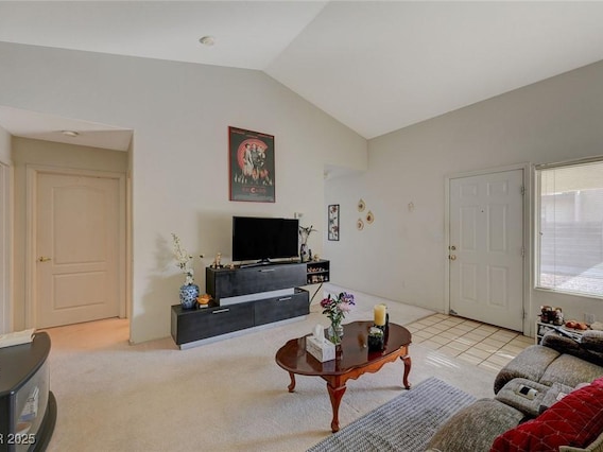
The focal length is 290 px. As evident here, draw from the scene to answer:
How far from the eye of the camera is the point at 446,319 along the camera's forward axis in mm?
3927

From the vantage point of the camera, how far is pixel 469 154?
3868mm

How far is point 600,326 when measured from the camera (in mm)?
2651

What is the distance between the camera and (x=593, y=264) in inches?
113

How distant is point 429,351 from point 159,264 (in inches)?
126

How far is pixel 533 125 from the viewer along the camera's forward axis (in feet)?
10.7

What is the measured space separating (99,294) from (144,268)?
4.53ft

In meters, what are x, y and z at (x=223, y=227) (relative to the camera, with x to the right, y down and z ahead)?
(-1.03, 0.02, 3.88)

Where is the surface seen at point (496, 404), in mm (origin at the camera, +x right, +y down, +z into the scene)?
(945, 865, 1335)

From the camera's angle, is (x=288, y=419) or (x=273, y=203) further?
(x=273, y=203)

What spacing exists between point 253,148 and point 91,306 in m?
3.14

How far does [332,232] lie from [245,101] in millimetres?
3321

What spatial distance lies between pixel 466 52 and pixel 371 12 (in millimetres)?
1148

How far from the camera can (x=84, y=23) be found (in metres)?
2.59

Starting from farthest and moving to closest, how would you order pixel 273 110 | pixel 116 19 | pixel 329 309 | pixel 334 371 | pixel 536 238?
pixel 273 110
pixel 536 238
pixel 116 19
pixel 329 309
pixel 334 371

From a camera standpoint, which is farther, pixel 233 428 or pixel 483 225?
pixel 483 225

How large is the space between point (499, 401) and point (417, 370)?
3.99 ft

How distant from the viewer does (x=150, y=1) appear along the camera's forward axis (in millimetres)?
2409

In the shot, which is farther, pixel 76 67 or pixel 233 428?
pixel 76 67

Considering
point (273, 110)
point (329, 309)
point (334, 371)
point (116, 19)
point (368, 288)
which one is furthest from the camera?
point (368, 288)

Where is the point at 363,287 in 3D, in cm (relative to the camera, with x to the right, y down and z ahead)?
(123, 120, 555)

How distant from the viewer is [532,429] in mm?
893

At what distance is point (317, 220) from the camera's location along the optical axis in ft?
15.2
